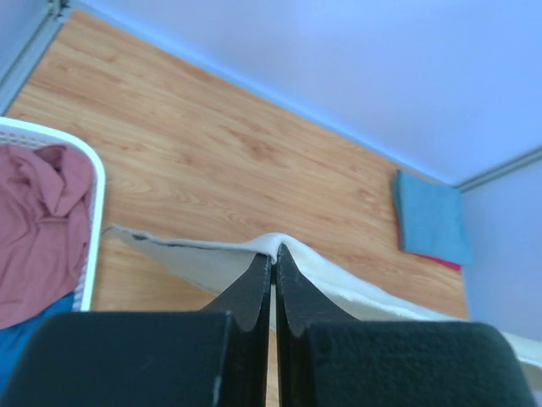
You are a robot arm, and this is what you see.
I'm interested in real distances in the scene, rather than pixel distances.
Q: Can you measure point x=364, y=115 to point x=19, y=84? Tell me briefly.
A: The estimated distance from point x=19, y=84 to point x=364, y=115 is 73.5 cm.
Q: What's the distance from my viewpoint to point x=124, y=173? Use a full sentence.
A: Seen from the camera, point x=124, y=173 lies at a depth of 57.4 cm.
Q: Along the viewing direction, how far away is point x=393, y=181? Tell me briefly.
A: Point x=393, y=181 lies at roughly 93.7 cm from the camera.
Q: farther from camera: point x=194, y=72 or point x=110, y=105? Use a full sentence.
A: Of point x=194, y=72 and point x=110, y=105, the one with the larger depth is point x=194, y=72.
